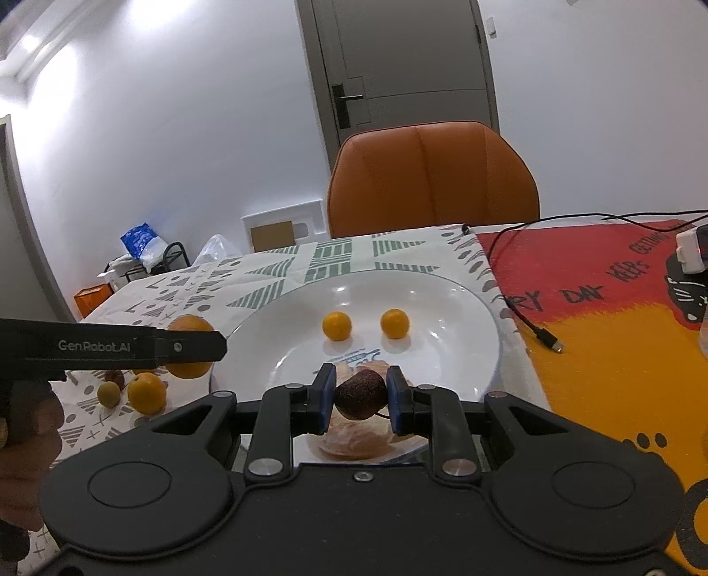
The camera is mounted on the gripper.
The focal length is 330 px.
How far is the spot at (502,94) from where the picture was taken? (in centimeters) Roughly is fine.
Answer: 127
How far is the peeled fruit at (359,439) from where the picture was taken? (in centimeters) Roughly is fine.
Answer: 16
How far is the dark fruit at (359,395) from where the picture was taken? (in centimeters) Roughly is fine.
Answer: 12
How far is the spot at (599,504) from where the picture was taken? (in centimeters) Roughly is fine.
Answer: 4
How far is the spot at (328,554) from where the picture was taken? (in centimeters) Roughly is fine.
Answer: 4
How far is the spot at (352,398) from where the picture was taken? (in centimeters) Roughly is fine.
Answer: 12
